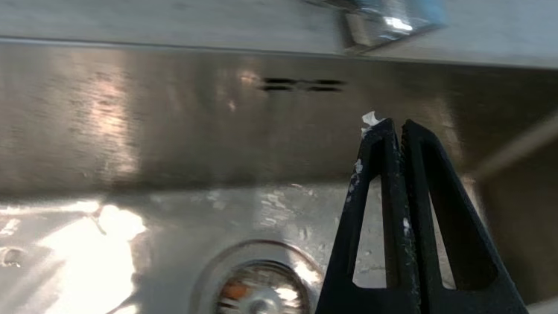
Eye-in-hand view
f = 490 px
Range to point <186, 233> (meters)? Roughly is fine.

0.45

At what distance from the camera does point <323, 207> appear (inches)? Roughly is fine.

18

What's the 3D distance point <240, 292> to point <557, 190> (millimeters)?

293

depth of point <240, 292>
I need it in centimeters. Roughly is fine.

42

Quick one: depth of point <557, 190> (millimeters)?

401

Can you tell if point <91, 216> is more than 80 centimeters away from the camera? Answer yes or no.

no

